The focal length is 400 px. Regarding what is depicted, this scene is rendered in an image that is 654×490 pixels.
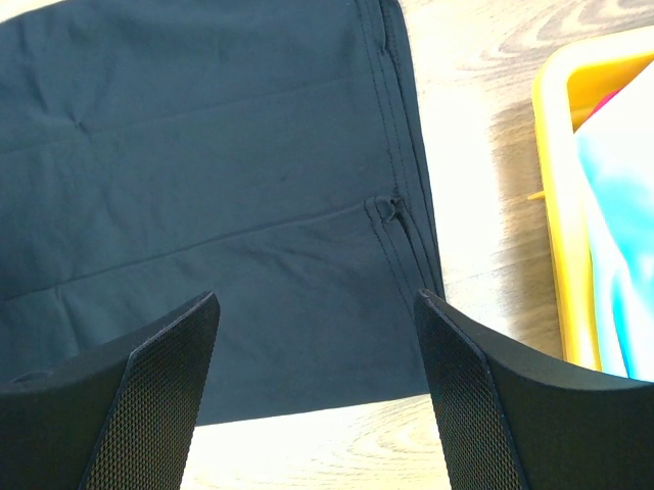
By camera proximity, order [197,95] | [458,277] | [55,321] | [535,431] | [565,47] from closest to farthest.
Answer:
[535,431] < [565,47] < [458,277] < [197,95] < [55,321]

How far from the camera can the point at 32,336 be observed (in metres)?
0.30

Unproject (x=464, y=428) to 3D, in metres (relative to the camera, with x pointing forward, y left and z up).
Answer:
(0.096, -0.032, -0.044)

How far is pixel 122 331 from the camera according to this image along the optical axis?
0.29m

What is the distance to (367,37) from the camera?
25.3 centimetres

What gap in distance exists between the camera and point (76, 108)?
29.8cm

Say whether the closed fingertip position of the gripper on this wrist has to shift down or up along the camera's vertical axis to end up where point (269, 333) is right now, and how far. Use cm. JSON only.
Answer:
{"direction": "down", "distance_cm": 3.8}

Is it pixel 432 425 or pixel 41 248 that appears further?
pixel 41 248

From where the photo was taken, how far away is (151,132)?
285 millimetres

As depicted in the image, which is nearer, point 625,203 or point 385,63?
point 625,203

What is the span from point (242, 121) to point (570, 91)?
19.3cm

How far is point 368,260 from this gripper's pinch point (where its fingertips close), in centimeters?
11.1

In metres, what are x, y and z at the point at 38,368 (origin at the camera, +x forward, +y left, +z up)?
(0.304, 0.223, -0.093)

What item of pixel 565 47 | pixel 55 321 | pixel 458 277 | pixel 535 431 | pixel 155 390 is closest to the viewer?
pixel 535 431

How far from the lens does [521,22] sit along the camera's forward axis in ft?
0.78

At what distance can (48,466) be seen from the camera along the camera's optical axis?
6.3 centimetres

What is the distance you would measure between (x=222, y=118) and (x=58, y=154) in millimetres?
137

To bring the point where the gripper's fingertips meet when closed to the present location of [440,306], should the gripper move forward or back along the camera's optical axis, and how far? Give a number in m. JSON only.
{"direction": "back", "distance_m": 0.026}

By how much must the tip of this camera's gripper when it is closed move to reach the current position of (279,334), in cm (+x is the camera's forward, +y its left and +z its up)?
(11.9, 2.8, -3.9)

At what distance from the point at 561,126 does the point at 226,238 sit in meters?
0.20

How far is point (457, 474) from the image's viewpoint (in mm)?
101

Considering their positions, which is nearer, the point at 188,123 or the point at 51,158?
the point at 188,123

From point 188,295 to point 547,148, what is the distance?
9.25 inches

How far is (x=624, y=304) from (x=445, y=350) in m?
0.11

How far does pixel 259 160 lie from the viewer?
0.883ft

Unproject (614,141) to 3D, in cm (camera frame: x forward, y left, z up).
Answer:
(17.6, -12.6, 4.7)

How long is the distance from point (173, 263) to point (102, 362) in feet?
0.69
